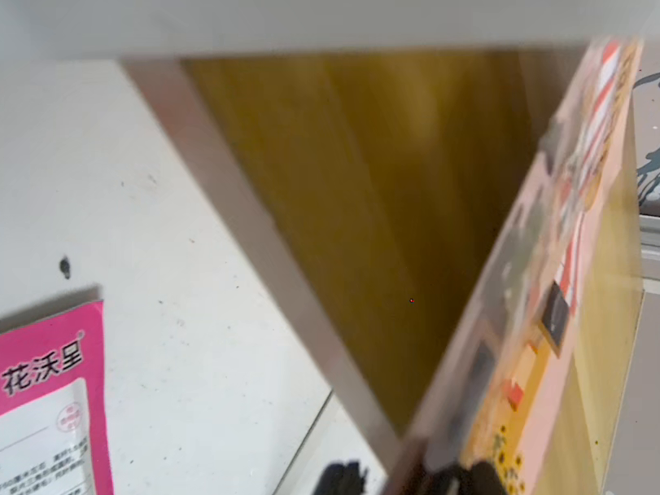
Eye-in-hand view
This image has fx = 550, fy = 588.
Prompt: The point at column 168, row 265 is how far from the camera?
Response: 255 millimeters

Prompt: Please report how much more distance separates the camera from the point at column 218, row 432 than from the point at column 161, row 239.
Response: 45 millimeters

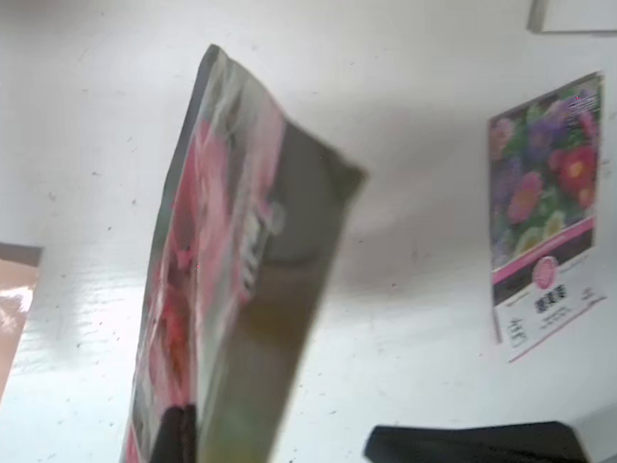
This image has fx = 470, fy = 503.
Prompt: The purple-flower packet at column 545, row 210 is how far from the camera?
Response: 398 millimeters

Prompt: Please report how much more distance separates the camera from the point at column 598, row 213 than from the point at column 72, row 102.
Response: 265 millimeters

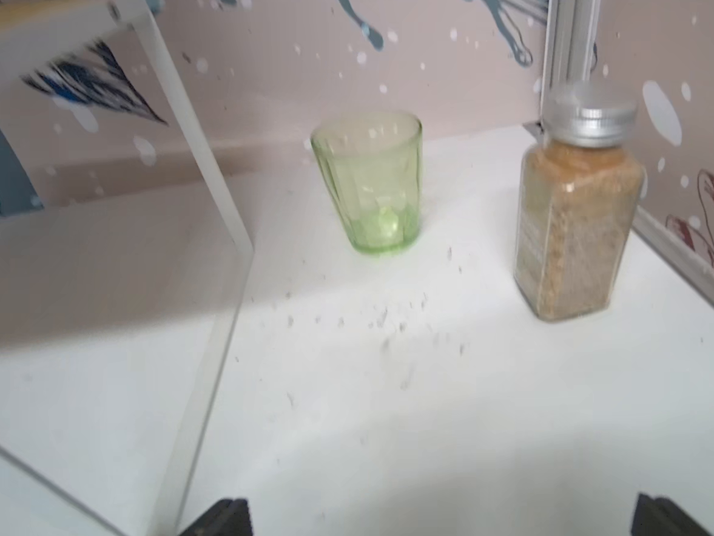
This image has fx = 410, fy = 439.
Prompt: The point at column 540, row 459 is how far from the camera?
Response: 174 millimeters

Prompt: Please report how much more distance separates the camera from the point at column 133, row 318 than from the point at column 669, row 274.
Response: 63 millimeters

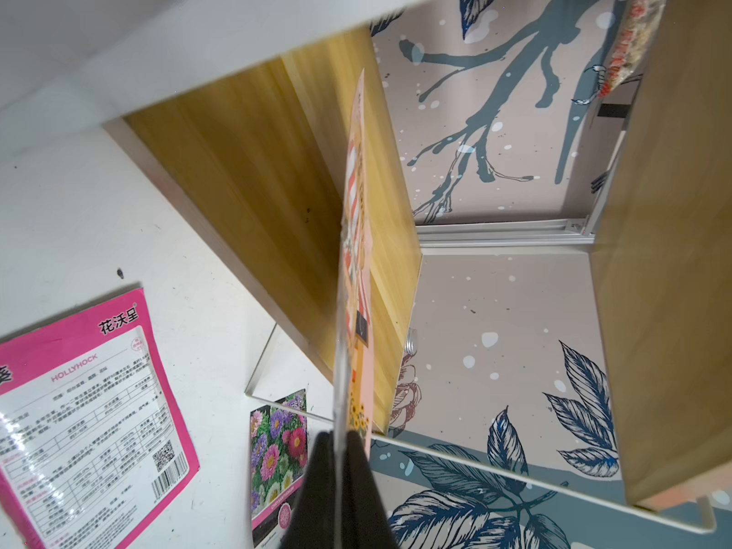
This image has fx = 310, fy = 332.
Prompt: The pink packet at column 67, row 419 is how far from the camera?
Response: 185 millimeters

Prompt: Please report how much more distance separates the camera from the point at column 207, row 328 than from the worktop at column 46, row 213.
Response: 114 millimeters

